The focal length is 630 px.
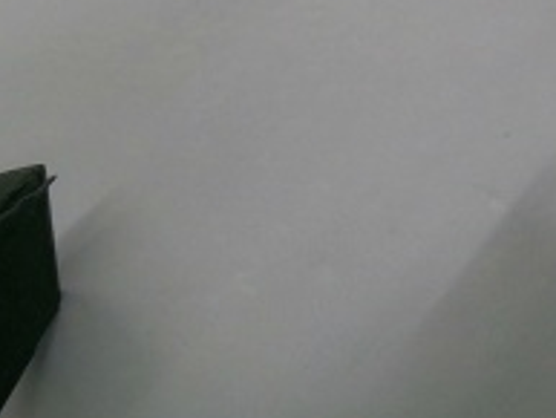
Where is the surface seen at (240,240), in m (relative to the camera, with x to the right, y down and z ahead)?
(-0.006, 0.005, 0.103)

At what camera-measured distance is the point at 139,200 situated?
10.6 centimetres

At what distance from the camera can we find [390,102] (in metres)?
0.113

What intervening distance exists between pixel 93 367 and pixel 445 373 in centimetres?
5.3

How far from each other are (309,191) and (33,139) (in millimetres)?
50

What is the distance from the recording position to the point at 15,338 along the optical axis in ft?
0.257

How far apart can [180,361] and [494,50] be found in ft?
0.264

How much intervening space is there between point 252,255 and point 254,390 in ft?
0.068

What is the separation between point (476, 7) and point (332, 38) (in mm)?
30

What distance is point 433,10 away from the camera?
0.121 metres

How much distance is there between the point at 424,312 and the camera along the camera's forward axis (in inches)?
3.91

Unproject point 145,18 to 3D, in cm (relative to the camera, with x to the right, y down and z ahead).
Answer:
(-2.6, -3.7, 12.0)

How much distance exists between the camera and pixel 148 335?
3.84 inches

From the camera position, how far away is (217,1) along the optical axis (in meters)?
0.122

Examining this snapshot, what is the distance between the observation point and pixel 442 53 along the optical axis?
118mm

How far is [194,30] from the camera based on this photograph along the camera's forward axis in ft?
0.390

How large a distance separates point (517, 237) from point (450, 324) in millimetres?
19

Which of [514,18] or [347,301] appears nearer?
[347,301]

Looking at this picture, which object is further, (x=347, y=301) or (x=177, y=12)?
(x=177, y=12)

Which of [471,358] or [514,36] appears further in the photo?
[514,36]

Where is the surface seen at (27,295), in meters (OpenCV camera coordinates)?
(-0.032, 0.011, 0.080)
